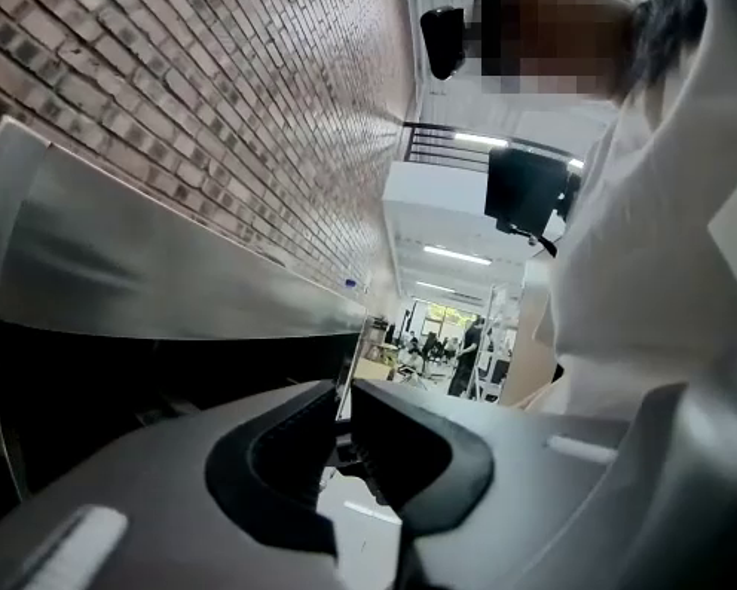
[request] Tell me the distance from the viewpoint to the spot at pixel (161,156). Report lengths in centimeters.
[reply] 35.1 centimeters.
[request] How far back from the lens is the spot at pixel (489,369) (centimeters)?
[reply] 259.2 centimeters.
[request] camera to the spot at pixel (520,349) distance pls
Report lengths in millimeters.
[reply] 1468 millimeters.
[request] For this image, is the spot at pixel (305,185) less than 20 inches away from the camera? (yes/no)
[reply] No.
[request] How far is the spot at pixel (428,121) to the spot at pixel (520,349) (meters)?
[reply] 4.329 meters.
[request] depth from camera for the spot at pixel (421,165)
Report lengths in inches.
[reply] 99.1 inches.
